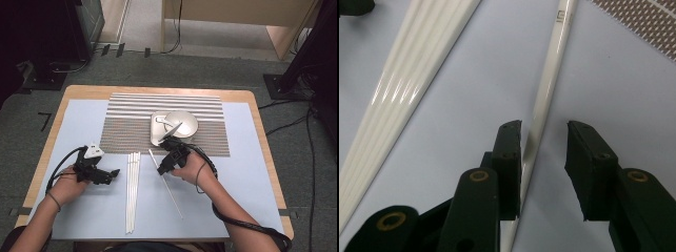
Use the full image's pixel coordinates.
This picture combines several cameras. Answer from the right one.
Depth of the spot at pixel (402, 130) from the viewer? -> 155 millimeters
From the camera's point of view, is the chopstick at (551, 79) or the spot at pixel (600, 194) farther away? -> the chopstick at (551, 79)
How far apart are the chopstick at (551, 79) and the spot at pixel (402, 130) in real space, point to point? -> 103 millimeters
